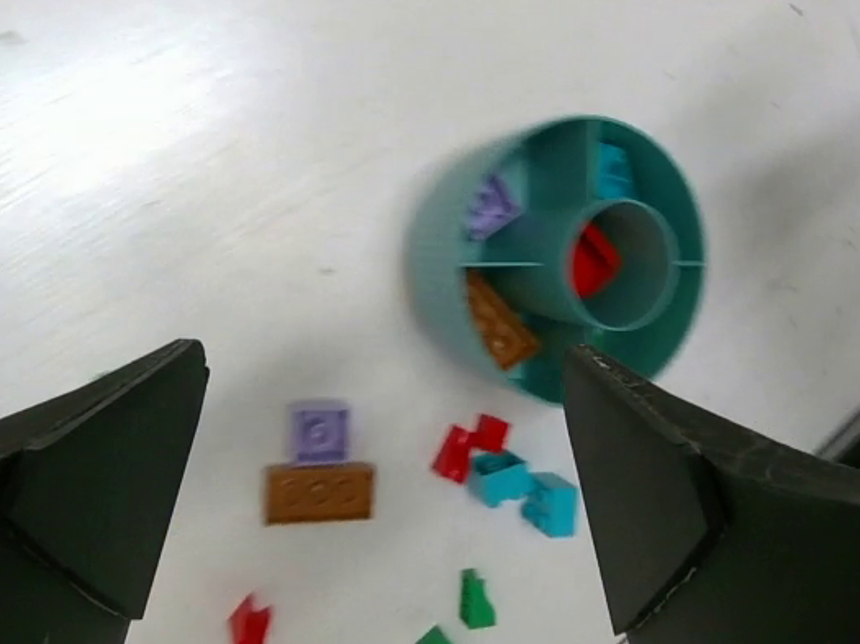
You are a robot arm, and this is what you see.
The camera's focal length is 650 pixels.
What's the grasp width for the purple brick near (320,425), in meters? 0.030 meters
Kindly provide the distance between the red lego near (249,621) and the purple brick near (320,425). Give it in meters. 0.117 meters
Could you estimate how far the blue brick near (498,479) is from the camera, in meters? 0.386 meters
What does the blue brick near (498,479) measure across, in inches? 1.5 inches
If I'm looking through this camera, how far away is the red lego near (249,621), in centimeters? 35.5 centimeters
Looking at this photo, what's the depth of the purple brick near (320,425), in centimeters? 35.7 centimeters
